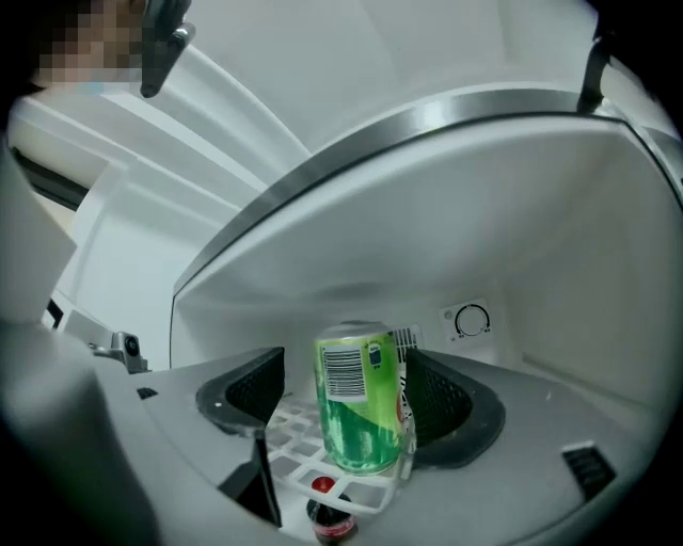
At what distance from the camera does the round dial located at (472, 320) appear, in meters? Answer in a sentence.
The distance between the lens and the round dial located at (472, 320) is 0.168 meters.
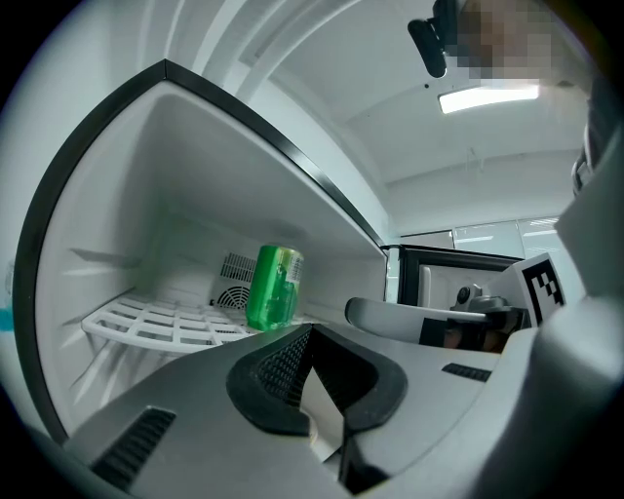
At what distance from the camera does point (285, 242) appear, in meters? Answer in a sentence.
The distance between the lens and point (285, 242) is 0.272 meters.
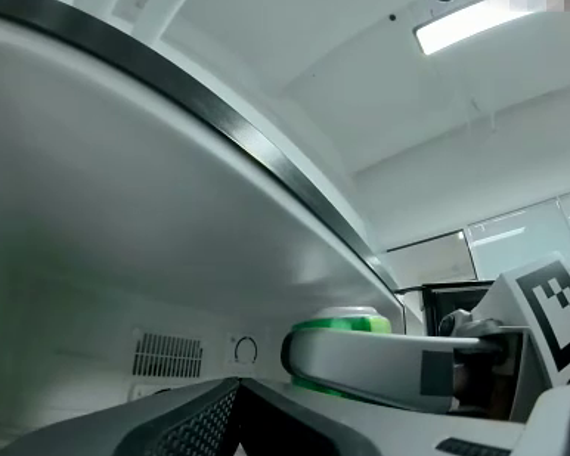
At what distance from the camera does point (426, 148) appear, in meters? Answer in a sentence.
The distance between the lens and point (426, 148) is 2.524 meters.
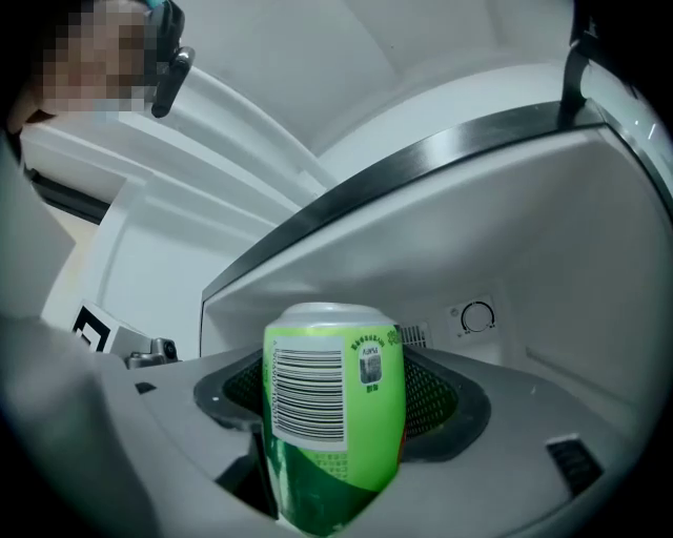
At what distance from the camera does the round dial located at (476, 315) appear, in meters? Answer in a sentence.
The distance between the lens and the round dial located at (476, 315) is 0.166 meters.
